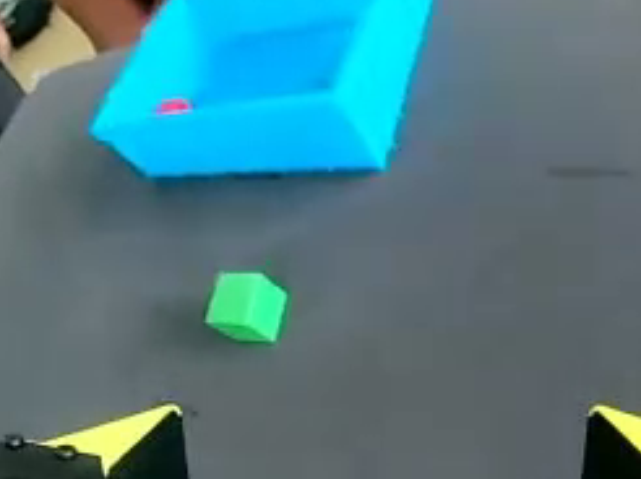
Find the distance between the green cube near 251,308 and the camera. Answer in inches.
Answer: about 11.2 in
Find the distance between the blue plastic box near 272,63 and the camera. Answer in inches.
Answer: about 16.8 in
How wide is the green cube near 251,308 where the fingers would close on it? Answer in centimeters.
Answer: about 4.2 cm
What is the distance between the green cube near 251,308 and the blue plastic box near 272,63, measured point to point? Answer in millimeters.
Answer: about 229 mm
